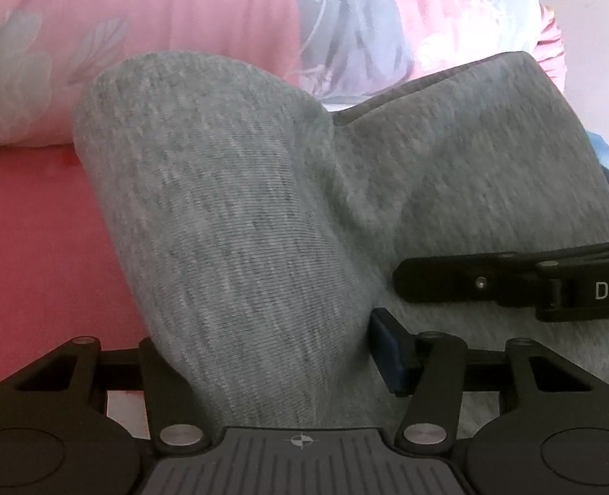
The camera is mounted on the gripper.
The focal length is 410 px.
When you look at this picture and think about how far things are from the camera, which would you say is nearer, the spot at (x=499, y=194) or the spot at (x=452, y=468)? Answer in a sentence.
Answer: The spot at (x=452, y=468) is the nearer one.
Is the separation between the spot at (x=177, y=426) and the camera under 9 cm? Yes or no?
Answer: Yes.
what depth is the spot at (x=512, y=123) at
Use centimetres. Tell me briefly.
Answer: Maybe 15.2 cm.
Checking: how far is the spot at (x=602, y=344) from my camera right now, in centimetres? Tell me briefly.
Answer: 13.2 cm.
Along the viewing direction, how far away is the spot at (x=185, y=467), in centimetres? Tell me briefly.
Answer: 5.4 cm.
